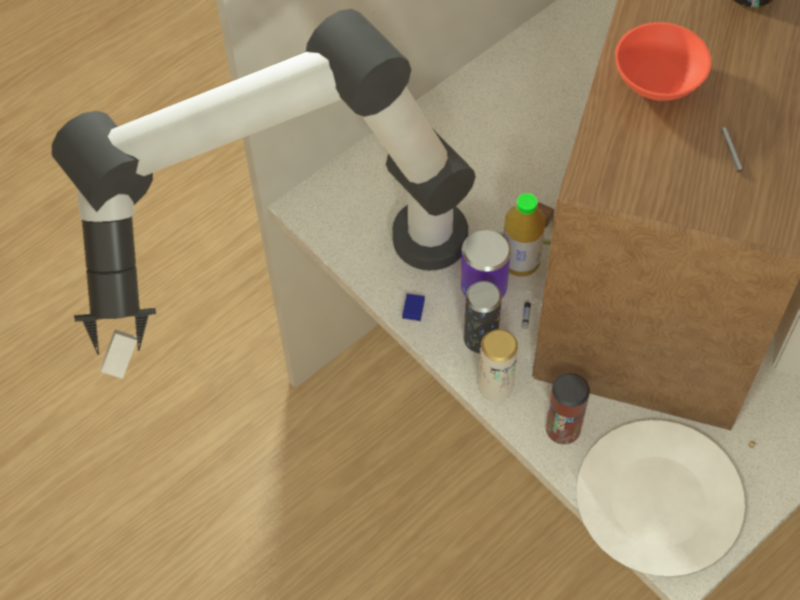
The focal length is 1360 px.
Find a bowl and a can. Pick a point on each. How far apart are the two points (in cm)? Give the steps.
Bowl: at (662, 60), depth ≈ 176.4 cm
Can: at (497, 364), depth ≈ 193.8 cm
Difference in the image plane ≈ 45.1 cm
Depth difference = 193.8 - 176.4 = 17.4 cm
Distance = √(difference in the image plane² + depth difference²) = √(45.1² + 17.4²) = 48.3 cm
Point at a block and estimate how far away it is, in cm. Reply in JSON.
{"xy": [413, 307], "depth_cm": 211.2}
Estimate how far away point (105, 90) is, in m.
3.192
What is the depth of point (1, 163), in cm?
308.8
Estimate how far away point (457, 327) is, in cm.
210.9
